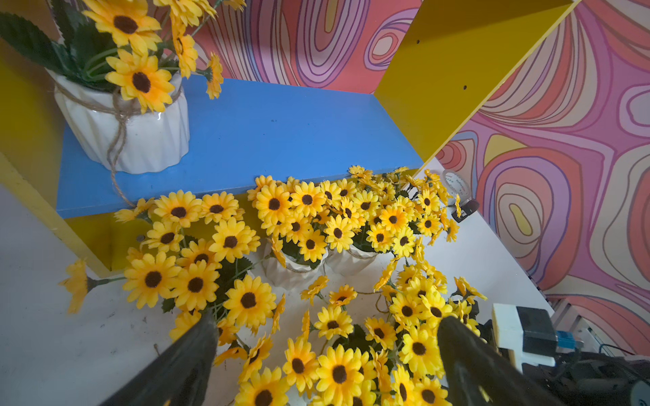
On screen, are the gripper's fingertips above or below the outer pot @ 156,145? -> In the camera image, the gripper's fingertips are below the outer pot @ 156,145.
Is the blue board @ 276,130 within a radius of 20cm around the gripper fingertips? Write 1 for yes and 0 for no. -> 0
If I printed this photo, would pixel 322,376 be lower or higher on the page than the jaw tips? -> Pixel 322,376 is lower in the photo.
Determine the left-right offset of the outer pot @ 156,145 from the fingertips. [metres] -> Should be 0.157m left.
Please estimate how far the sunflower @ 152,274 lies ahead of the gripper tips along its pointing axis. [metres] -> Close to 0.066m.
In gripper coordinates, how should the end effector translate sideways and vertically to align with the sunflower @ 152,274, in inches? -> It's 5.1in left and 1.4in down in the gripper's frame.
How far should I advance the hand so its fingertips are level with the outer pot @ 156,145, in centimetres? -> I'd say 14.6cm.
